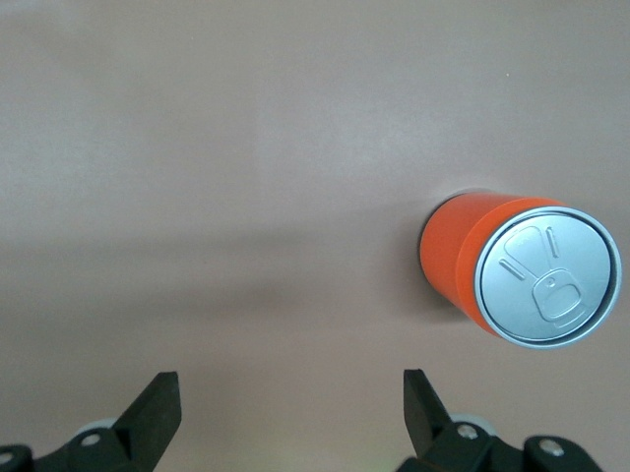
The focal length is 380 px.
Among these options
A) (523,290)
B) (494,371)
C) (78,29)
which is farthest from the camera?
(494,371)

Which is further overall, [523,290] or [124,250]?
[124,250]

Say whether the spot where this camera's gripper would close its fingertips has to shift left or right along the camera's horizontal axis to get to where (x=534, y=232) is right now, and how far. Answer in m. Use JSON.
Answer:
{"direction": "right", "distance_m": 0.256}

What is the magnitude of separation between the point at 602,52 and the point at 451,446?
711 millimetres

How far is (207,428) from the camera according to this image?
0.69 meters

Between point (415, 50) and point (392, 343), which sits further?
point (392, 343)

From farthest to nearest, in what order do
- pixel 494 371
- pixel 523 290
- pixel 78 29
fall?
pixel 494 371 → pixel 78 29 → pixel 523 290

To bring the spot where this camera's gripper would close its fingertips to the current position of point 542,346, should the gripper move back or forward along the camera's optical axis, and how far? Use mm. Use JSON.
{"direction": "forward", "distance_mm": 285}

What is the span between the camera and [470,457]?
0.10 metres

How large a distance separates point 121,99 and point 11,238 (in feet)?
0.98

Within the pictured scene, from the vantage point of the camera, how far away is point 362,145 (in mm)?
602

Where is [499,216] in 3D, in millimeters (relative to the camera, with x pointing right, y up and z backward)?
(214, 24, -446)

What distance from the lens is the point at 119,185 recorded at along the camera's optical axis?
2.010 ft

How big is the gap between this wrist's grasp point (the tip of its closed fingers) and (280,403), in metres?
0.57

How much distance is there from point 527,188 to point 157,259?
617 millimetres

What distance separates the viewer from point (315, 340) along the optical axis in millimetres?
657

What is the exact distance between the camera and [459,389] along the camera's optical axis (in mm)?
672

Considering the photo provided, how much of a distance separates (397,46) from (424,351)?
50.1 centimetres

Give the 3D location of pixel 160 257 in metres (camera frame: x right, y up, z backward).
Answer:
(-0.261, -0.033, -0.633)

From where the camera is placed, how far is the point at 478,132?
1.963ft

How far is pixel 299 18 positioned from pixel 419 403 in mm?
593

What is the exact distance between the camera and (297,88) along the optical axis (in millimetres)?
588

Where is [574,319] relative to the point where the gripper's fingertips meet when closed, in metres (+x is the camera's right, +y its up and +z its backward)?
(0.314, -0.037, -0.282)

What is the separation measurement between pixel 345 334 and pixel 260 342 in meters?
0.15

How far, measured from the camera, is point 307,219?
62.2cm

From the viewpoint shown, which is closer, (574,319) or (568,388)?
(574,319)

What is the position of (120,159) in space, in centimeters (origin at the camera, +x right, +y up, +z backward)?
(-31.5, 12.5, -60.6)
